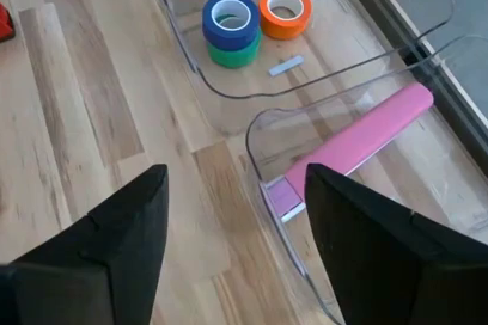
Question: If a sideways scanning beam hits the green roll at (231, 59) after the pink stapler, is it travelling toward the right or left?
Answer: left

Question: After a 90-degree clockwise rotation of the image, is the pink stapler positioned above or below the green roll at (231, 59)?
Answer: below

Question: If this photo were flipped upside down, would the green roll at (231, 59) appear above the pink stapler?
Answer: no

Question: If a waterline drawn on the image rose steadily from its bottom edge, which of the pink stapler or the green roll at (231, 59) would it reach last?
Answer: the green roll

